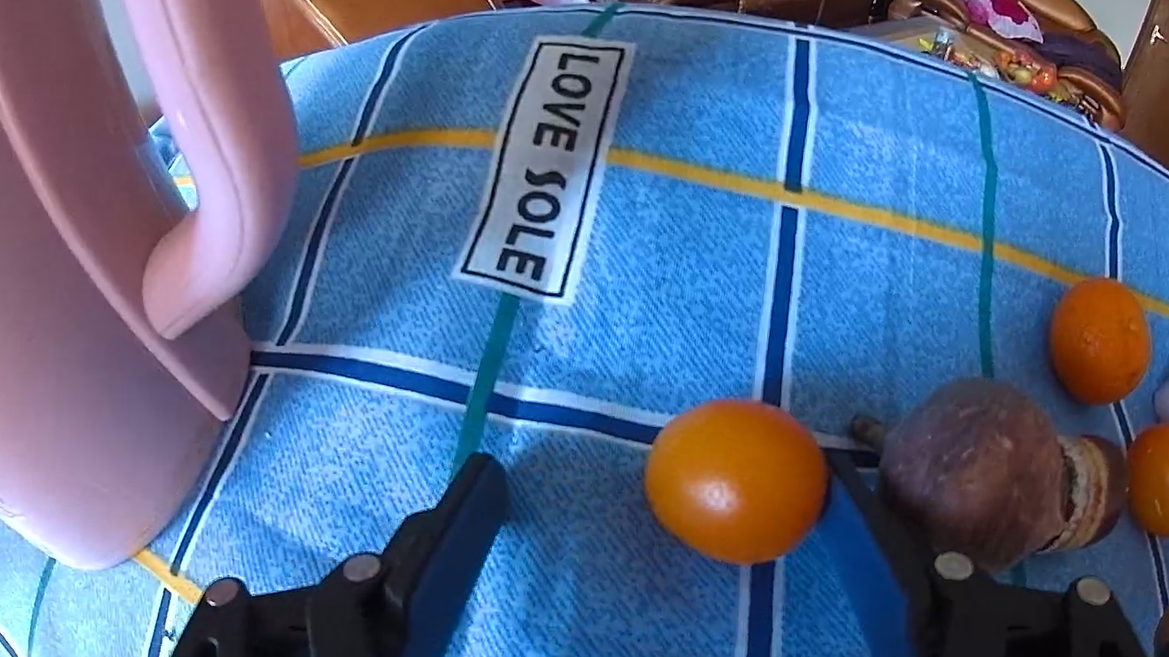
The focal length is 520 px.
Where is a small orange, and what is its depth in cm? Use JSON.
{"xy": [735, 476], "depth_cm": 9.8}
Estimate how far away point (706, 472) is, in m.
0.10
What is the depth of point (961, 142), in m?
0.17
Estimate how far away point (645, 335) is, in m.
0.14
